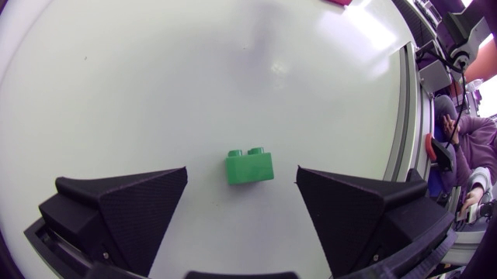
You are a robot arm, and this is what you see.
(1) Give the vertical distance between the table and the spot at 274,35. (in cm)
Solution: Its height is 0.0 cm.
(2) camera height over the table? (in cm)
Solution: The camera is at 14.9 cm.
